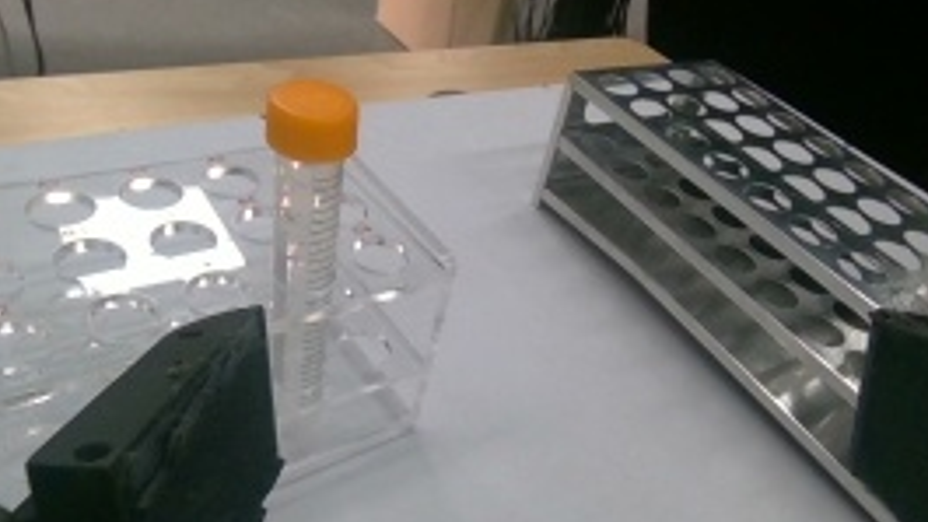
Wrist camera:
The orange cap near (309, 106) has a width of 0.8 inches.
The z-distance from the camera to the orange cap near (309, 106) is 6.7 inches.
